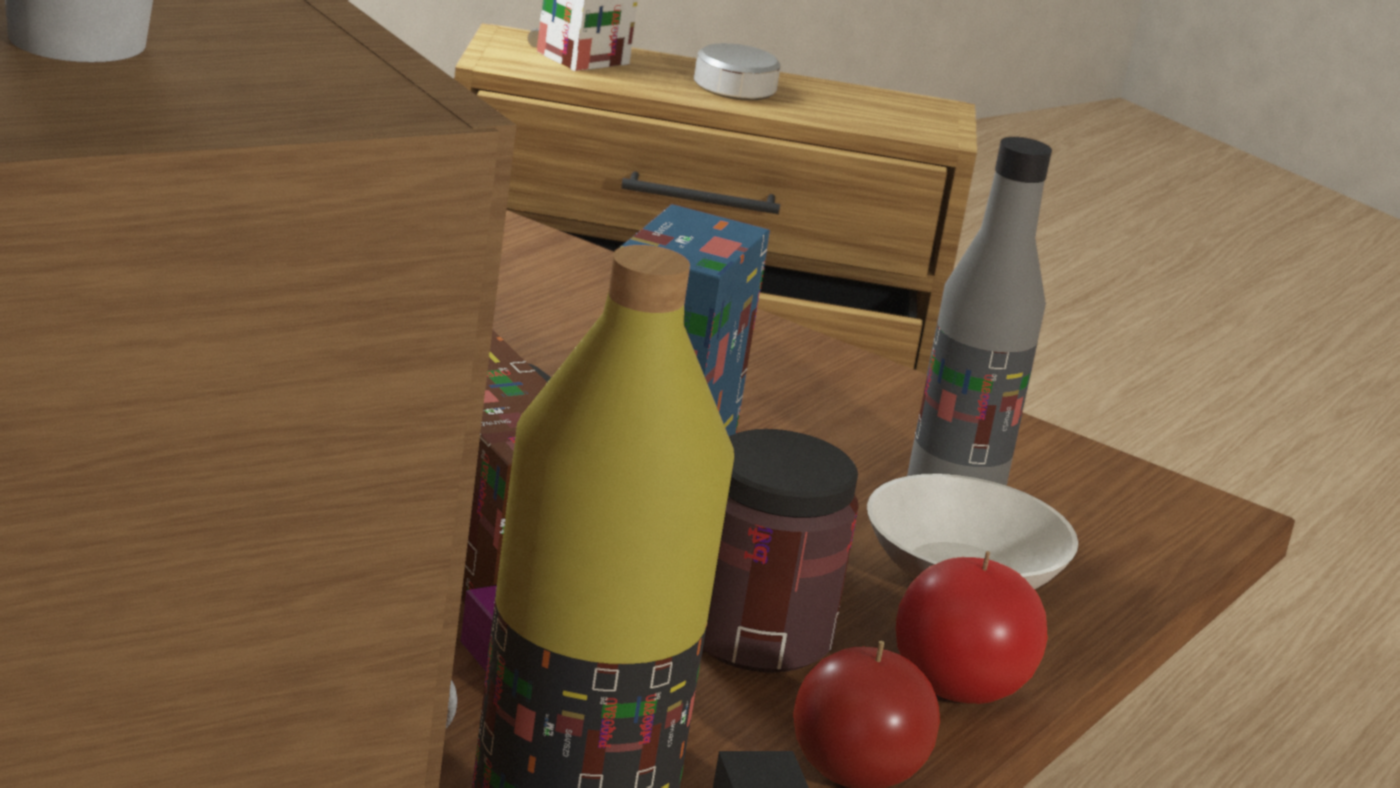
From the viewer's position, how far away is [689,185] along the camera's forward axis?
8.243 ft

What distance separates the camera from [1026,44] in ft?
16.138

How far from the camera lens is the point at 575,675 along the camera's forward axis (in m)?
0.999

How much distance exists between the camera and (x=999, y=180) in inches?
56.25

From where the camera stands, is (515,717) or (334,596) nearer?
(334,596)

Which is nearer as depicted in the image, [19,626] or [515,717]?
[19,626]

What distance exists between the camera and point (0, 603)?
806 millimetres

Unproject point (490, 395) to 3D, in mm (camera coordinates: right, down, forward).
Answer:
(-112, 1, 1336)

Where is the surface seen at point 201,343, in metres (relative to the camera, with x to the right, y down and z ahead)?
(-0.160, -0.016, 0.804)

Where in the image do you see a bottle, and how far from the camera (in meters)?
[608, 551], 0.975 meters

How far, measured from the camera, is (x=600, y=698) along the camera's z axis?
39.48 inches

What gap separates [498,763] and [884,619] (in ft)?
1.288

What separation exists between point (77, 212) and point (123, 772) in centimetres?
21.1

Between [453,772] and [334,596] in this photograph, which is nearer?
[334,596]

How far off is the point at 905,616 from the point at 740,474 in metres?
0.115

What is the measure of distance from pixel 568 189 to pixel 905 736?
1.405 m

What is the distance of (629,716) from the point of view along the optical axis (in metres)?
1.010

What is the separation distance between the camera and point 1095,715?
4.462 ft
